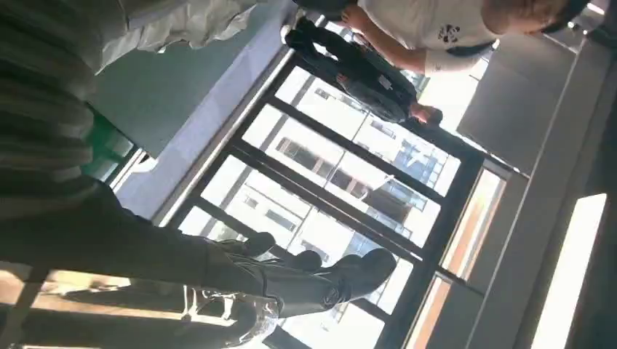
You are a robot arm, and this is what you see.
- the point at [264, 96] range from camera: 6 ft
- the point at [290, 227] depth (from camera): 6 ft
- the point at [106, 84] z distance from camera: 1 ft
- the point at [412, 169] / the point at [106, 84] distance: 6 ft
- sensor-to-point at [412, 169] distance: 6 ft
